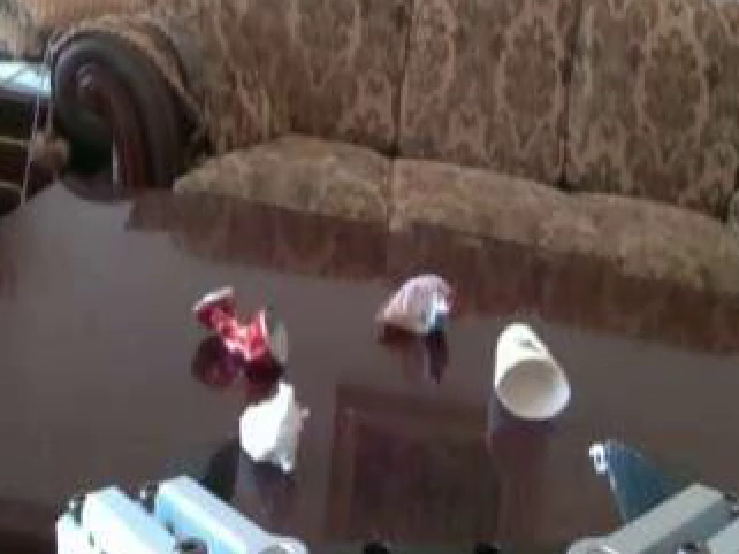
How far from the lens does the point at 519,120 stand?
93.12 inches

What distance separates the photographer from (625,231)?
1956mm

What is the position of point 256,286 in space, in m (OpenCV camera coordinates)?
(-0.165, 0.008, 1.102)

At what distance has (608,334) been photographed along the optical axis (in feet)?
3.809

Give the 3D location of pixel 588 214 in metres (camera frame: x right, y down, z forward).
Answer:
(0.607, -0.132, 2.057)

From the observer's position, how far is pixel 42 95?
190.1 centimetres

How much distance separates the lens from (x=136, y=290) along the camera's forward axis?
1029mm

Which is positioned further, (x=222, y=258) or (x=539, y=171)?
(x=539, y=171)

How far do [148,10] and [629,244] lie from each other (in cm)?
133.5

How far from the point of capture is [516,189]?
2.140 m

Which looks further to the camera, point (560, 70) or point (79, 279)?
point (560, 70)

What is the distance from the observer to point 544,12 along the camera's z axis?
2.354 metres

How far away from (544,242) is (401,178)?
45.6cm

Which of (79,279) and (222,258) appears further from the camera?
(222,258)

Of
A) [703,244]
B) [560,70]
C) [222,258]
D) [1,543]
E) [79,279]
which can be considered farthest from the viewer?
[560,70]

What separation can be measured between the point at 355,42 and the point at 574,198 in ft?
2.532

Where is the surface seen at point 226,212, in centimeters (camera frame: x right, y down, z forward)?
(-26.3, -9.2, 138.3)

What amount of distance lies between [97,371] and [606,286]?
91.6cm

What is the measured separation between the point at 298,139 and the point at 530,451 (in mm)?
1528

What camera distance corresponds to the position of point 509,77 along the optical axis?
235.9cm

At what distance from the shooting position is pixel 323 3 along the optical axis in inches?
91.85

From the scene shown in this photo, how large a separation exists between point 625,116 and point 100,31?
156.7 cm

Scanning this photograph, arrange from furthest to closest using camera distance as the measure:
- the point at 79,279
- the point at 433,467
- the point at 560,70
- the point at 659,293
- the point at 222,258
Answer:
the point at 560,70 > the point at 659,293 > the point at 222,258 > the point at 79,279 > the point at 433,467
